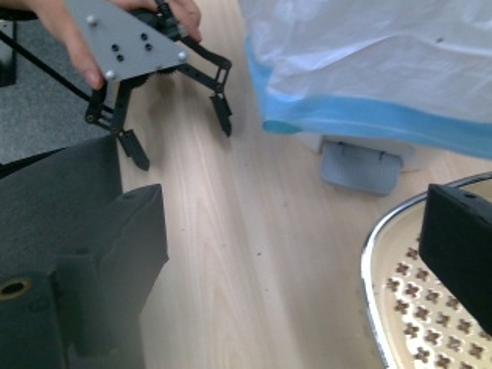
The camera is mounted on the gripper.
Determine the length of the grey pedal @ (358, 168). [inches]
~2.6 in
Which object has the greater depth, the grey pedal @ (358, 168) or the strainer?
The grey pedal
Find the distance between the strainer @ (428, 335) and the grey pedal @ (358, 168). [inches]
~5.8 in
